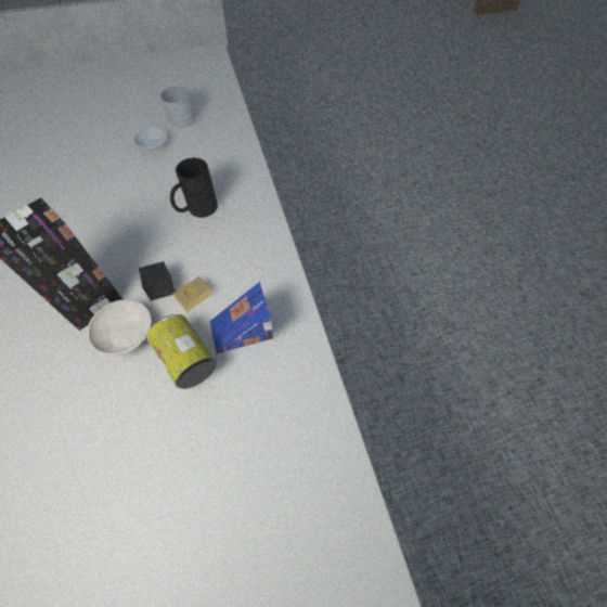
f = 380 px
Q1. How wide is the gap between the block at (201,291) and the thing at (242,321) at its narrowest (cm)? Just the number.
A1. 4.4

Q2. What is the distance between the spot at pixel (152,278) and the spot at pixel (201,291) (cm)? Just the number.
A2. 9.1

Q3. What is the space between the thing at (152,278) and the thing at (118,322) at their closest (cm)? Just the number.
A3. 2.2

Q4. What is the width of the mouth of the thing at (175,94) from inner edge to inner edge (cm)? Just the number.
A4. 7.3

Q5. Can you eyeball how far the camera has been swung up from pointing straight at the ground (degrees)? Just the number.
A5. 31

